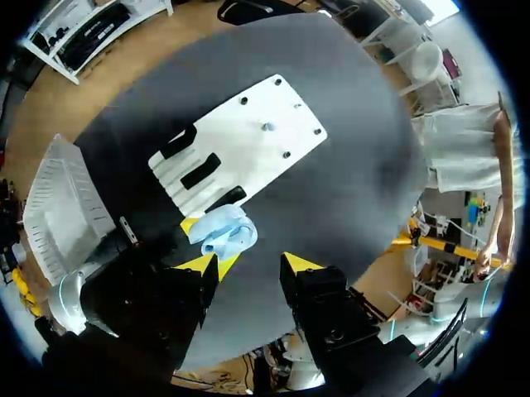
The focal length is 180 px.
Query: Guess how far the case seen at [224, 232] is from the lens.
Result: The camera is 0.133m from the case seen at [224, 232].
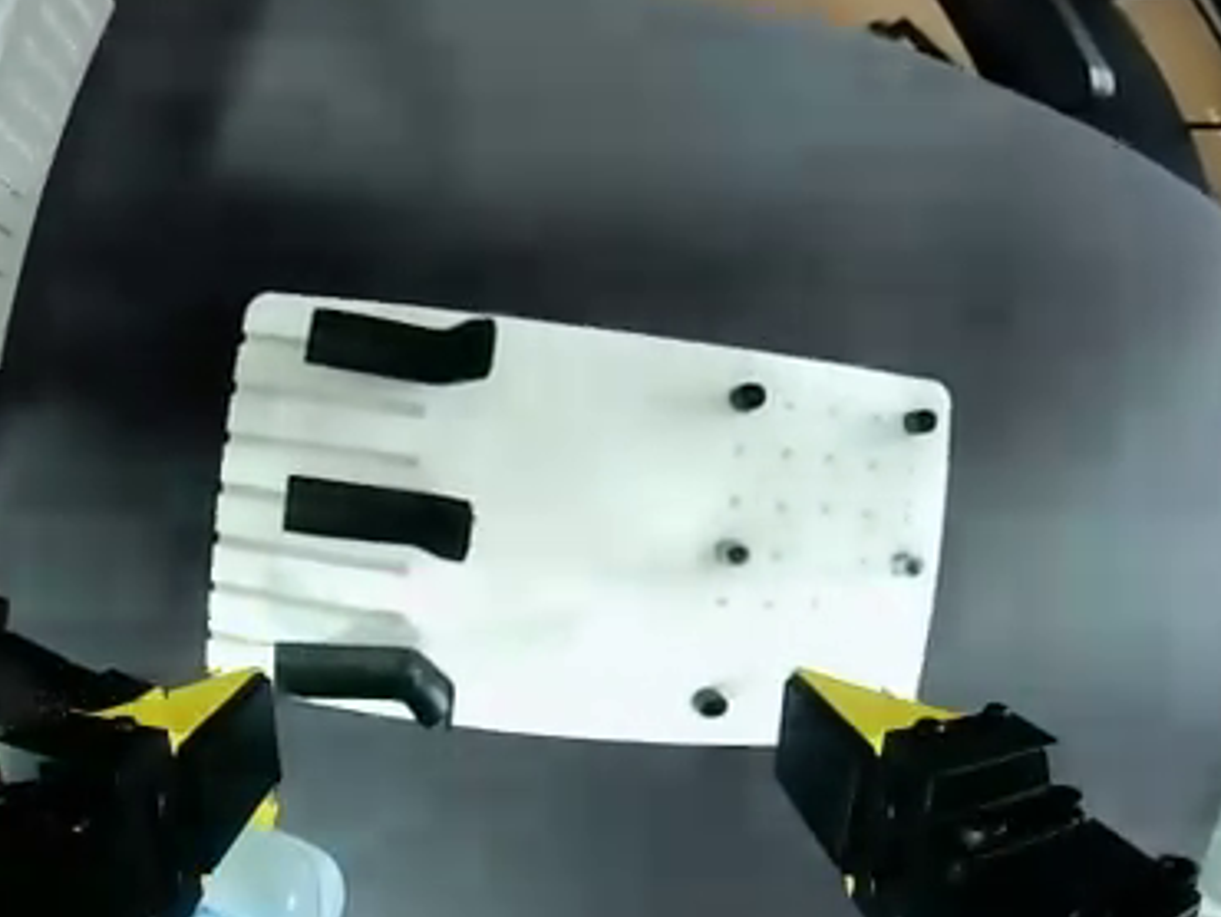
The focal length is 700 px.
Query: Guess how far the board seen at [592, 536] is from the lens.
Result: The camera is 0.259m from the board seen at [592, 536].
